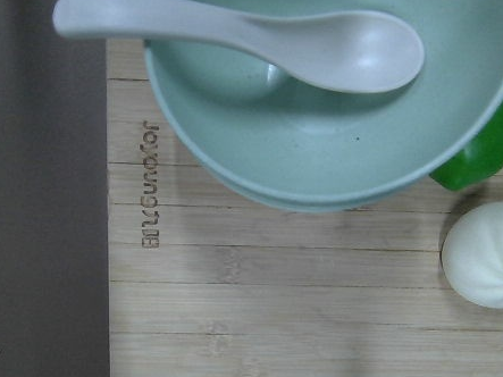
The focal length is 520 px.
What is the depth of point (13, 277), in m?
0.312
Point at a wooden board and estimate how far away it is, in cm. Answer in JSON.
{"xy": [253, 294], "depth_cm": 30.8}
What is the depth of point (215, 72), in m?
0.231
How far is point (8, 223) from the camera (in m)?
0.307
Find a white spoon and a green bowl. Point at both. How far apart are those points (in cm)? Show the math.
White spoon: at (357, 50), depth ≈ 22.6 cm
Green bowl: at (293, 144), depth ≈ 23.7 cm
Difference in the image plane ≈ 4.6 cm
Depth difference = 23.7 − 22.6 = 1.1 cm
Total distance = √(difference in the image plane² + depth difference²) = √(4.6² + 1.1²) = 4.7 cm
